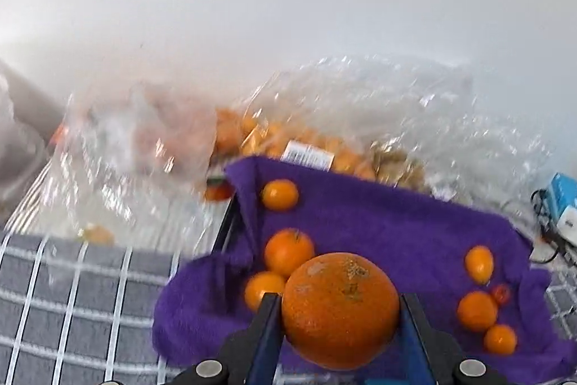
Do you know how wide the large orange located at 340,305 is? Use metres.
0.038m.
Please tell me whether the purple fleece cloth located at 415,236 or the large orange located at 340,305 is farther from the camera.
The purple fleece cloth.
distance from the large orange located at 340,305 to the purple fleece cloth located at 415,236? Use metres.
0.294m.
